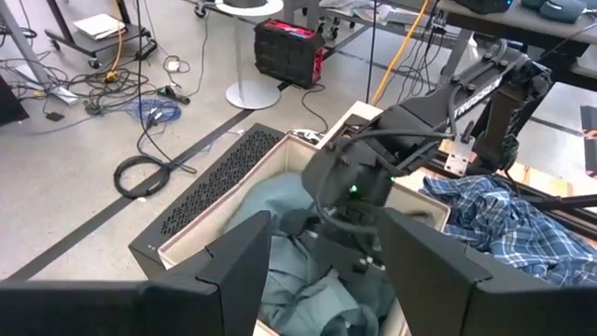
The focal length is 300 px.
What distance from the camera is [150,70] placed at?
238.3 cm

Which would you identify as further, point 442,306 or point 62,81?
point 62,81

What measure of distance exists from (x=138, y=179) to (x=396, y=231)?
1.791 metres

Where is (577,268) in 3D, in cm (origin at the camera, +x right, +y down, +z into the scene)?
(45.3, 15.9, 49.0)

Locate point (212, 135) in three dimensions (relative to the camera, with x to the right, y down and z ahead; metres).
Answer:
(-0.562, -0.223, 1.914)

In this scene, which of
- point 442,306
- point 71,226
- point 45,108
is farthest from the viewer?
point 45,108

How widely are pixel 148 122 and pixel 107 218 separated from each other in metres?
0.738

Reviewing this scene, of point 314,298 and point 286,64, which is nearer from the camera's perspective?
point 314,298

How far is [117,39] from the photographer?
2.382 m

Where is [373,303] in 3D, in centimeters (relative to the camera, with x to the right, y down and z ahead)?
(9.6, 17.6, 39.9)

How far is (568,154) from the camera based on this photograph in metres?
2.098

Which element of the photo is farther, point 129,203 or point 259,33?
point 259,33

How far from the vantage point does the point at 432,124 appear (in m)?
0.355

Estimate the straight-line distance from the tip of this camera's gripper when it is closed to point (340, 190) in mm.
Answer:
221

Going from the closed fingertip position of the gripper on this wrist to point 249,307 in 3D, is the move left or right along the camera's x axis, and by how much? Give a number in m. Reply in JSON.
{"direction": "left", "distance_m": 0.023}

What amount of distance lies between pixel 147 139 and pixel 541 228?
1.926m

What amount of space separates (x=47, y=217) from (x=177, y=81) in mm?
1278

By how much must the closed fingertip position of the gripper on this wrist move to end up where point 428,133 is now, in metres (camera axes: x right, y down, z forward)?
(0.136, -0.062, 0.236)

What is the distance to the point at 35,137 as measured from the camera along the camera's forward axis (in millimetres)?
1809

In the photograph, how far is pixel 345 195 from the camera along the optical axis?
13.18 inches

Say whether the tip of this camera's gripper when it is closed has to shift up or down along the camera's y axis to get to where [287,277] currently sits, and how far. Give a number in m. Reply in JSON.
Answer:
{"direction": "down", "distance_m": 0.127}

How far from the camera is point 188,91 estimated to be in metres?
2.234

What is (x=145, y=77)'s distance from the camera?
2305mm

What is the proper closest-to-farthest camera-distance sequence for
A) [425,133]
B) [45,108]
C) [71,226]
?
1. [425,133]
2. [71,226]
3. [45,108]

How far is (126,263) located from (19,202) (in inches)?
28.06

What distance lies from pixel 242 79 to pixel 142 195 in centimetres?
120.3

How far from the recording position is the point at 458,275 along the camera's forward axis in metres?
0.062
